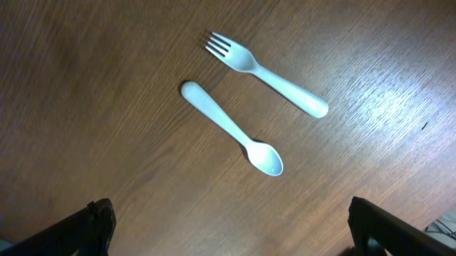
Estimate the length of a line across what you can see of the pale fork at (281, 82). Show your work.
Physical size ≈ 15.9 cm
Edges: (209, 40), (328, 110)
Apparent size = √((328 − 209)² + (110 − 40)²) = 138 px
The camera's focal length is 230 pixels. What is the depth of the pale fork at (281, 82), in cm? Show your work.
Depth = focal length × physical size / apparent size = 230 × 15.9 / 138 = 26.5 cm
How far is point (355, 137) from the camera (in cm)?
29.3
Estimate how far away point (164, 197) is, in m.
0.32
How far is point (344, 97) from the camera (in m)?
0.28
